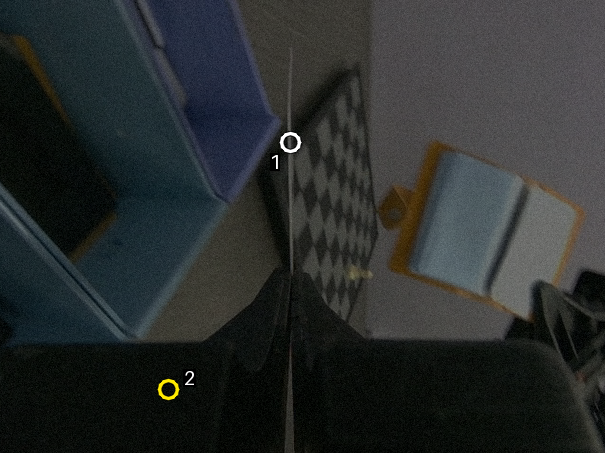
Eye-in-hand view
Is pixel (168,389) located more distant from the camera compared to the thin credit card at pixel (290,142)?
no
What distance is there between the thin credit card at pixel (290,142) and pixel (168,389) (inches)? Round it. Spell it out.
fifteen inches
